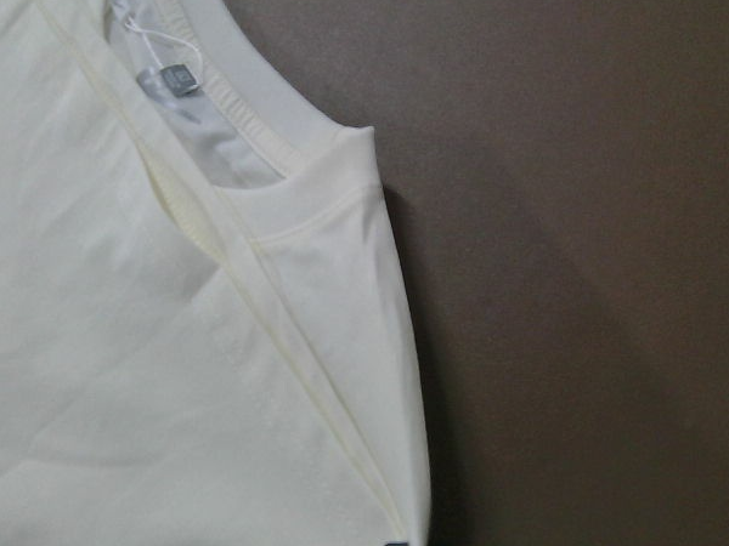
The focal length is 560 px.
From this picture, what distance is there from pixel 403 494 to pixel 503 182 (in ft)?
0.387

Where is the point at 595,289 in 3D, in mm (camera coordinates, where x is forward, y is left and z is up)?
(202, -83, -6)

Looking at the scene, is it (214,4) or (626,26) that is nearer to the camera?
(626,26)

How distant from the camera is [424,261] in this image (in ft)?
0.705

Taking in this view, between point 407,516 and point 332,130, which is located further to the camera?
point 332,130

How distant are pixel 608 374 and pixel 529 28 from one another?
13.6 cm

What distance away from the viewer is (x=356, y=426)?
0.635 ft

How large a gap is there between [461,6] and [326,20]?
0.056 metres

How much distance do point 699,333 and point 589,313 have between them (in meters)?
0.036

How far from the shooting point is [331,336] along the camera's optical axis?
20.7 cm

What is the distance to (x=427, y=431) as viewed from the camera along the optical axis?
206 millimetres

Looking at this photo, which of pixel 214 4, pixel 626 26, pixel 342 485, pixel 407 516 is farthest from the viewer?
pixel 214 4

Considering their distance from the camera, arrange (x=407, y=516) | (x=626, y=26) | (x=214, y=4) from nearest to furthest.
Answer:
1. (x=407, y=516)
2. (x=626, y=26)
3. (x=214, y=4)

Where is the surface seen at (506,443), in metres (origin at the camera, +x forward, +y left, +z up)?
(0.200, -0.050, -0.061)

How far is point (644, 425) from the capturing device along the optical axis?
192mm

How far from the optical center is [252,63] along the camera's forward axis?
239 millimetres

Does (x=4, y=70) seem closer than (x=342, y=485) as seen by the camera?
No

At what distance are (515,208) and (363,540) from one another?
130 millimetres

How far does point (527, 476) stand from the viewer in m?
0.197

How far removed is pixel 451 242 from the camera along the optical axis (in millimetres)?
214

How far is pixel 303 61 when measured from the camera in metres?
0.237

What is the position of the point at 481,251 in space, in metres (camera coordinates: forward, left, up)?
(0.211, -0.044, 0.008)

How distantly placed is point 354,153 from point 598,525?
16.2cm
